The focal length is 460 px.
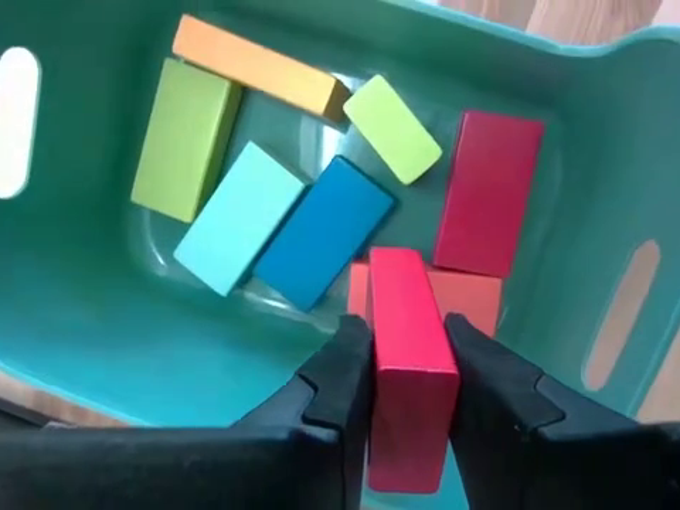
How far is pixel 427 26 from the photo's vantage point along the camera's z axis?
5.58 inches

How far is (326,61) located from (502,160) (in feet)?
0.27

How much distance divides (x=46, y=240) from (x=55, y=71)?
60 millimetres

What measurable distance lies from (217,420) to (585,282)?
0.442 feet

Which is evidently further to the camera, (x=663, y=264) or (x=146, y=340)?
(x=146, y=340)

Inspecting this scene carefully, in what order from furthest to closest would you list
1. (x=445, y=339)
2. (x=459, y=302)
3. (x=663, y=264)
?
(x=459, y=302)
(x=663, y=264)
(x=445, y=339)

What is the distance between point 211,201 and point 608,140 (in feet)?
0.49

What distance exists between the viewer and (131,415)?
14.7cm

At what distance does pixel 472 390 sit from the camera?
0.08 m

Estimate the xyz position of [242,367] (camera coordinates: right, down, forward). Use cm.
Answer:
(-3.8, 4.5, 18.3)

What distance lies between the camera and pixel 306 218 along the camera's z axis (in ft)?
0.61

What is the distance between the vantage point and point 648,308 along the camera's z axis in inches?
4.79

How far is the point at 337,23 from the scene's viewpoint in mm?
164

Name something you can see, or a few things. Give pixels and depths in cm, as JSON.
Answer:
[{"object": "red block", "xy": [407, 364], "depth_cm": 8.0}]

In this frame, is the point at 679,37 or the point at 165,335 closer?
the point at 679,37

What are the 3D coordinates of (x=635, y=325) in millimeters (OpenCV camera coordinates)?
(83, 20, 125)

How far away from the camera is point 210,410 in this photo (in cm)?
15.9

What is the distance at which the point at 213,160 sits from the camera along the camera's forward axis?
19.1cm
